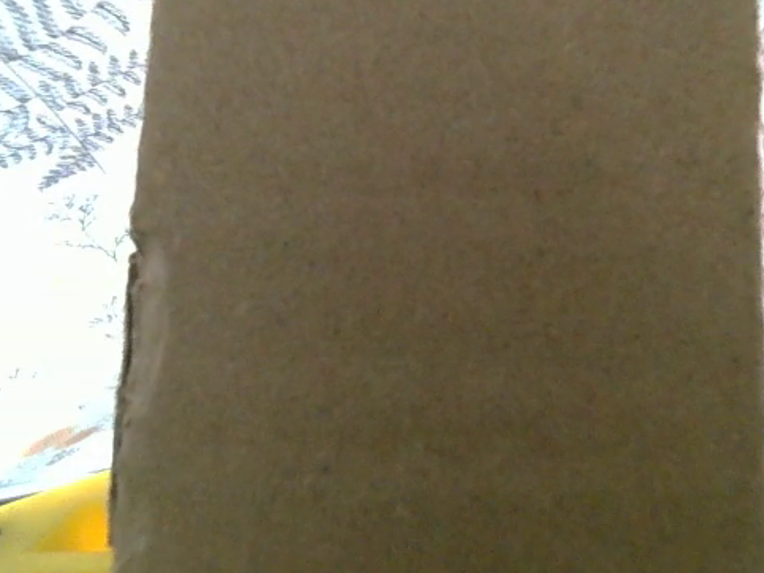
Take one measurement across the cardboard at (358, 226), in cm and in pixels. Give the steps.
Real size ≈ 5.3 cm
Edges: (133, 226), (756, 226)
Size in pixels = 756 - 133 = 623 px
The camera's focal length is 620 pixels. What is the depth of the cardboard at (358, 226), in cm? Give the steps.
Depth = focal length · real size / size in pixels = 620 · 5.3 / 623 = 5.3 cm
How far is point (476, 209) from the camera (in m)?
0.052
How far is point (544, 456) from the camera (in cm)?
5.0
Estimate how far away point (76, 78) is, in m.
0.129
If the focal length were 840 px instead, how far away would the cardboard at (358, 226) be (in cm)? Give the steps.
Depth = focal length · real size / size in pixels = 840 · 5.3 / 623 = 7.1 cm
